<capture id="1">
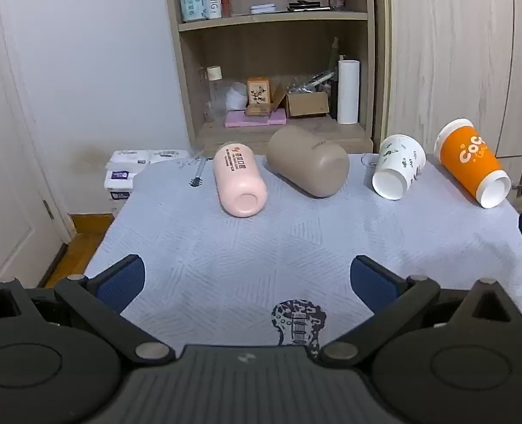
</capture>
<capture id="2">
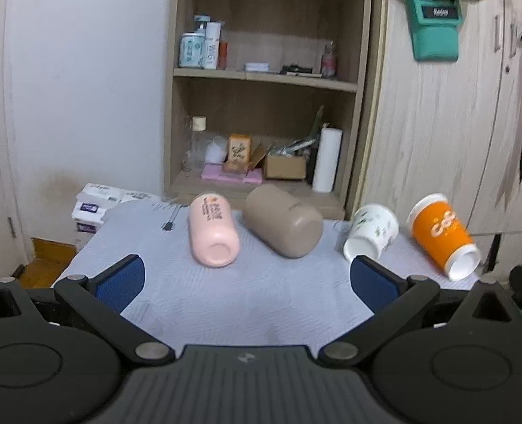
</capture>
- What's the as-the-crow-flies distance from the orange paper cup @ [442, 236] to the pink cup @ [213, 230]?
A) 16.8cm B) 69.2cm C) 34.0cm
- C
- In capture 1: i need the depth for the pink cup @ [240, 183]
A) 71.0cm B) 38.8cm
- B
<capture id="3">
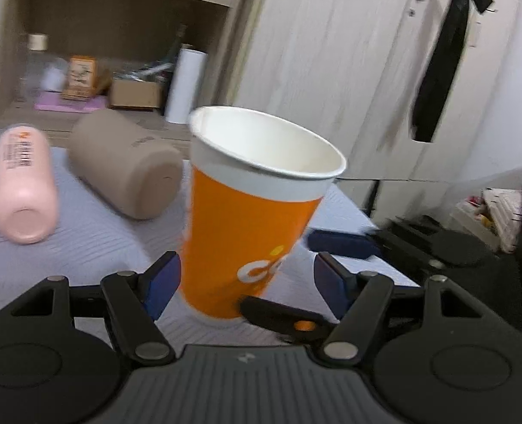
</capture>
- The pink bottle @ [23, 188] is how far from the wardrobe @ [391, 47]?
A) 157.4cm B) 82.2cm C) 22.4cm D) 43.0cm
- B
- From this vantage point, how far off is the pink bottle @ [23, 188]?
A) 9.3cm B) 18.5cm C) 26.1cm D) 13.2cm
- B
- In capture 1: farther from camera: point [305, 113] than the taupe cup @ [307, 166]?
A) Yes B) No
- A
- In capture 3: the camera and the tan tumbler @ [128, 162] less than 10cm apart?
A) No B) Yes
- A
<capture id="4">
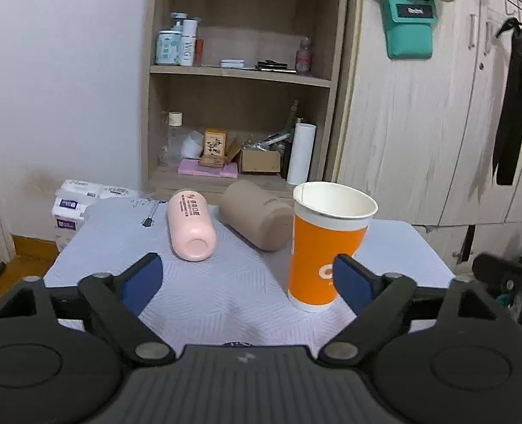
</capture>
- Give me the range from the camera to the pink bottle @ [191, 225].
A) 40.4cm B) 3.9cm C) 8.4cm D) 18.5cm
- A
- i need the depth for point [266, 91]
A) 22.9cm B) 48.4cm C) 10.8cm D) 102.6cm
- D
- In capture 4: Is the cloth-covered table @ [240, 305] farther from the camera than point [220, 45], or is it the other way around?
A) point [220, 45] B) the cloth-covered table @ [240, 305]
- A
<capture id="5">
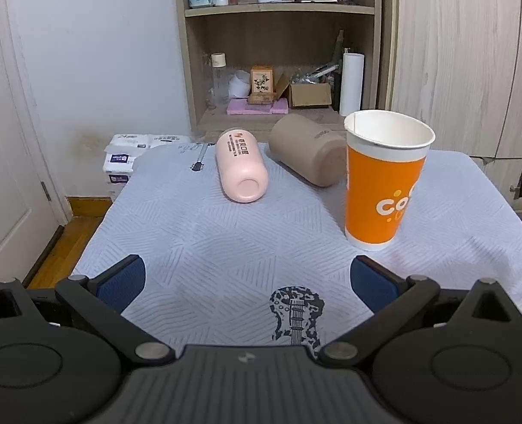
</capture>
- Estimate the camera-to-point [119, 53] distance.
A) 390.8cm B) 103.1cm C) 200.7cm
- B
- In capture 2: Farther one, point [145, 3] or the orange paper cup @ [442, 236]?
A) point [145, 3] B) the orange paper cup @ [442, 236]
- A
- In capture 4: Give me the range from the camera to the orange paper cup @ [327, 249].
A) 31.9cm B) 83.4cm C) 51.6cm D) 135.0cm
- A
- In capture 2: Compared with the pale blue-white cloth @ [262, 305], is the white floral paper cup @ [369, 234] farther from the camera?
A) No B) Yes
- B
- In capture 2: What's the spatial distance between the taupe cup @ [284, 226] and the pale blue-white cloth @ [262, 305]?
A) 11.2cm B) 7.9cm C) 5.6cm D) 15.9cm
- A
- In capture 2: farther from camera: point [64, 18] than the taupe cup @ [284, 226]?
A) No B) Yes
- B
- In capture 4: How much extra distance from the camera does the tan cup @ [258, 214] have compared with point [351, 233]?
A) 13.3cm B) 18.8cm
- A
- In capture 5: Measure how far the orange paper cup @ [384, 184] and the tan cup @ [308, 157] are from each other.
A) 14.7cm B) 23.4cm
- A
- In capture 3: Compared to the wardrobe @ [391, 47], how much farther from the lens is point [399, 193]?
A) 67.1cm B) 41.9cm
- B
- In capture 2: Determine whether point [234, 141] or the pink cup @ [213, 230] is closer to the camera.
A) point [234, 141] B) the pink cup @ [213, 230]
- B
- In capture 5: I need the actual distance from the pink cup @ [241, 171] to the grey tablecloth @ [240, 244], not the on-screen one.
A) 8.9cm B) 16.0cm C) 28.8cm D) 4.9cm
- A
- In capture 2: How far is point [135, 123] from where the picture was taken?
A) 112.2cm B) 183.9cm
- A
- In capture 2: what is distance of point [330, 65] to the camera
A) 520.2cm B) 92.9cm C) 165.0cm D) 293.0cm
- B
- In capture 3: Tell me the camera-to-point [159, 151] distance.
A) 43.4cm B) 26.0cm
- B
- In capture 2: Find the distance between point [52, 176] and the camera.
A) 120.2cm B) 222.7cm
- A
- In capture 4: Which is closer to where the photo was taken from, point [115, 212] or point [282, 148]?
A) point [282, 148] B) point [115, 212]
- B
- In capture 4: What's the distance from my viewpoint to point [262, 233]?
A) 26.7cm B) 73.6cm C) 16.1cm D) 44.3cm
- D
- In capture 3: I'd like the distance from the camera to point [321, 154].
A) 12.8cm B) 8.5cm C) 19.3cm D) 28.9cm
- C
